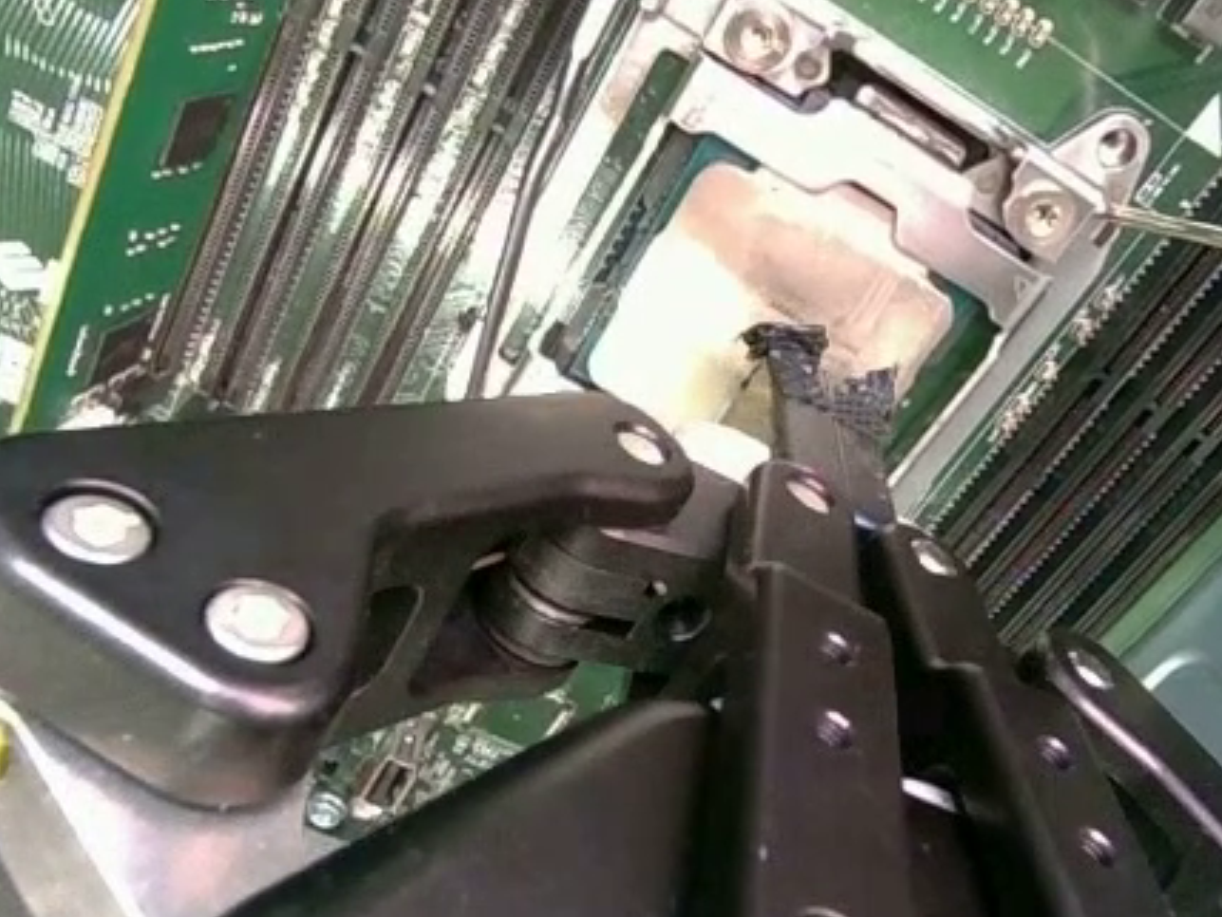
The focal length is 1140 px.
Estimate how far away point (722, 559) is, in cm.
11.4
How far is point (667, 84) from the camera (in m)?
0.152
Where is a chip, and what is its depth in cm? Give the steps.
Position in the image: (197, 129)
Opposite edges: (178, 167), (214, 96)
Size in pixels = √((214 − 178)² + (167 − 96)²) = 80 px
Actual size ≈ 1.0 cm
Distance = focal length × actual size / size in pixels = 1140 × 1.0 / 80 = 14.2 cm
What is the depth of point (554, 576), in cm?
10.8
